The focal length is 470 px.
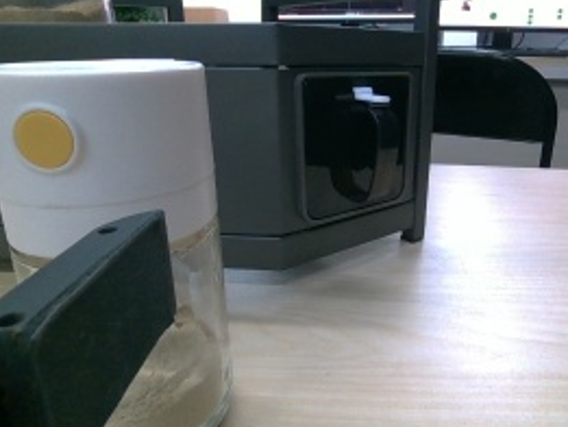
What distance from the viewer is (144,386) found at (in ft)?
0.49

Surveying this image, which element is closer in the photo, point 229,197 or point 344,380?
point 344,380

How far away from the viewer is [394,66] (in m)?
0.28

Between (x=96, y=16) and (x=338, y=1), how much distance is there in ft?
0.57

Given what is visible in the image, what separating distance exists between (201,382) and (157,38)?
0.571 ft

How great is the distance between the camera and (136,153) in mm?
130

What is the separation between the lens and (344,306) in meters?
0.26

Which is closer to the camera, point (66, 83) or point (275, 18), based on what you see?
point (66, 83)

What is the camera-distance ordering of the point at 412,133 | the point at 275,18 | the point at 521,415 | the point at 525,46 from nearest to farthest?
the point at 521,415
the point at 412,133
the point at 275,18
the point at 525,46

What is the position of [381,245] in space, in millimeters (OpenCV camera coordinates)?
(72, 23, 339)

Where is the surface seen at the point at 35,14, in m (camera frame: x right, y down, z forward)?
(-0.136, -0.111, 0.280)

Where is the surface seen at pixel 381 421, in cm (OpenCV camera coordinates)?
(3.7, 7.7, 17.4)

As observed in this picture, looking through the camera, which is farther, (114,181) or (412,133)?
(412,133)

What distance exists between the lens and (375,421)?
0.17 m

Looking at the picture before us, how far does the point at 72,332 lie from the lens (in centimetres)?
6.7

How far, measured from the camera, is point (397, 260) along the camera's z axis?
12.32 inches

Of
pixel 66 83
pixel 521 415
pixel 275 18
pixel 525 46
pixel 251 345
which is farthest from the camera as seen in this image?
pixel 525 46

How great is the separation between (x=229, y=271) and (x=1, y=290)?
0.430 feet

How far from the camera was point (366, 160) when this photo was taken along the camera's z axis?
27.5 centimetres

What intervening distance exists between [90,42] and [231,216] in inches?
4.59

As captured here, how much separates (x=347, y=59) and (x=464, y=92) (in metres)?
0.75

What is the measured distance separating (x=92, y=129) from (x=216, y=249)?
0.05 m

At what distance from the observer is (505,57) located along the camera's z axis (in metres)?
0.82
